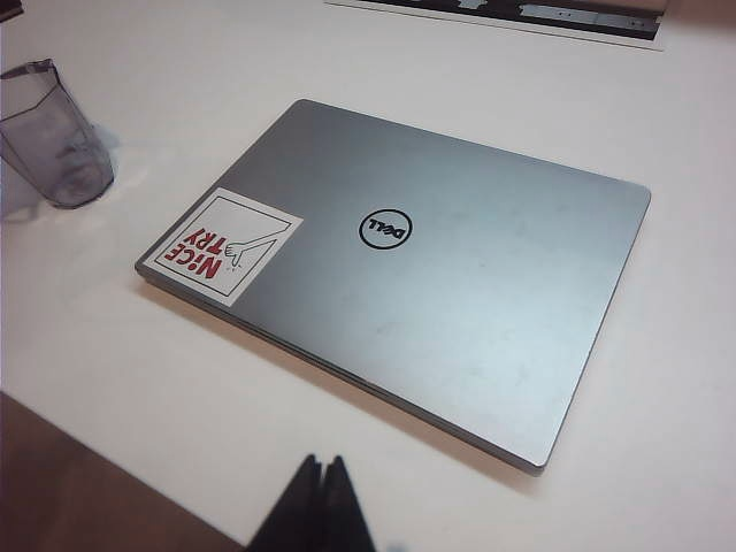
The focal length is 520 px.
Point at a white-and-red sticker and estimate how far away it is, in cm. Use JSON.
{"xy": [219, 250], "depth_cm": 40.3}
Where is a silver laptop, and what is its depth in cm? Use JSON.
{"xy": [438, 269], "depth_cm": 36.5}
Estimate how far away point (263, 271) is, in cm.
38.4
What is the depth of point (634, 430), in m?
0.303
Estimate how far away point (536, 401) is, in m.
0.302
